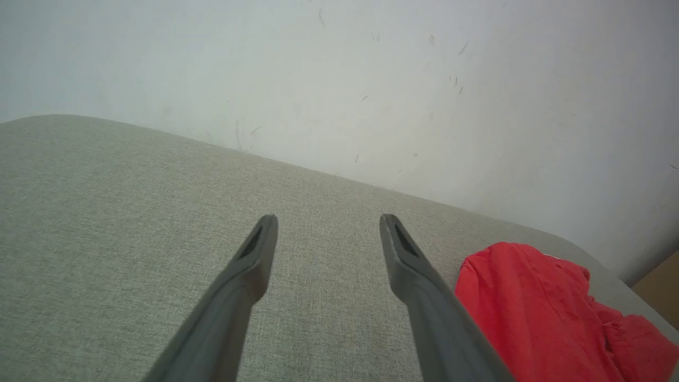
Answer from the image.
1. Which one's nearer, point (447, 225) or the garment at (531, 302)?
The garment at (531, 302)
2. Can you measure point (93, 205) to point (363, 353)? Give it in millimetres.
269 mm
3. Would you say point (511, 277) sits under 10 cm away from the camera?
Nope
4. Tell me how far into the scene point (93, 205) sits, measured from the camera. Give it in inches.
9.0 in
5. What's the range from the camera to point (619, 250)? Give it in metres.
0.789 m
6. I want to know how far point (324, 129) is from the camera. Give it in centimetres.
55.5 cm
